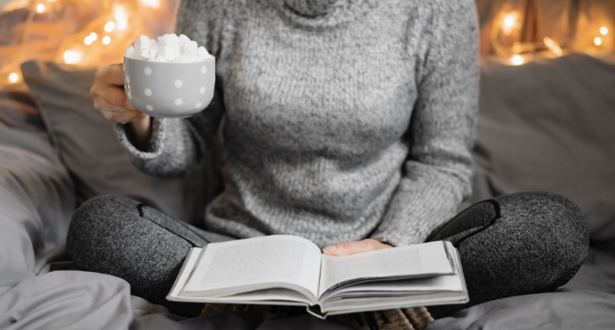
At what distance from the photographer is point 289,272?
626 millimetres

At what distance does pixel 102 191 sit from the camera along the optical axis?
1.07 m

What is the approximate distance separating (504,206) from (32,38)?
1.16 metres

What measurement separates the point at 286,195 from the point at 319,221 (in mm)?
79

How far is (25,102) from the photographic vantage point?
3.64 ft

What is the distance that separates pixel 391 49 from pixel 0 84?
34.8 inches

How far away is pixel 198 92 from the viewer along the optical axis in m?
0.62

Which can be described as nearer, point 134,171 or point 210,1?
point 210,1

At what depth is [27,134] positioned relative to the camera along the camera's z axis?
3.49 feet

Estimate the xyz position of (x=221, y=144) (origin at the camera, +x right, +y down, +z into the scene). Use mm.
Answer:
(-195, -46, 1101)

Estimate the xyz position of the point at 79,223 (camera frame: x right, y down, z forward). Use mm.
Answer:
(-366, 93, 778)

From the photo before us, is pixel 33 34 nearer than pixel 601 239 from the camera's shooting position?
No

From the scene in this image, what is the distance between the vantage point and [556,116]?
3.65 feet

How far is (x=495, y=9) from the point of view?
4.50 feet

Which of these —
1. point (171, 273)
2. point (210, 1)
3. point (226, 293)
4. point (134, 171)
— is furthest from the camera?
point (134, 171)

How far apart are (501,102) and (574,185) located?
25cm

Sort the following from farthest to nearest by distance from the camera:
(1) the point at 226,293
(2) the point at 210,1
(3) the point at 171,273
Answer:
(2) the point at 210,1
(3) the point at 171,273
(1) the point at 226,293

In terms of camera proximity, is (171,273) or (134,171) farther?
(134,171)

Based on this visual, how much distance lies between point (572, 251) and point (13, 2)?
133 cm

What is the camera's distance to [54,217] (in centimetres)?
97

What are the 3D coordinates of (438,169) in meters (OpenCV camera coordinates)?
(0.26, 0.01, 0.94)

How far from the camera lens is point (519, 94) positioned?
114cm

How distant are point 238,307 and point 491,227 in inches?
15.6
